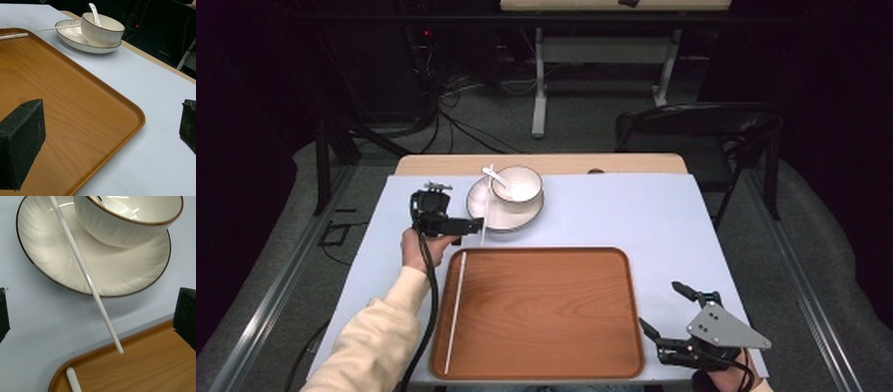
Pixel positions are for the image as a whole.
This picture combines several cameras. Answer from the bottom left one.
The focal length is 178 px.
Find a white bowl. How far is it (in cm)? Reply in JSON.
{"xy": [126, 220], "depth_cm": 15.4}
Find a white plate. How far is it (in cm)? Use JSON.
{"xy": [47, 248], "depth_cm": 20.6}
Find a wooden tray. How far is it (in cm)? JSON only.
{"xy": [171, 367], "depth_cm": 17.8}
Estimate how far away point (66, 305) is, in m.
0.189
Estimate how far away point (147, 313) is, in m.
0.202
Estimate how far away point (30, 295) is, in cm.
18.8
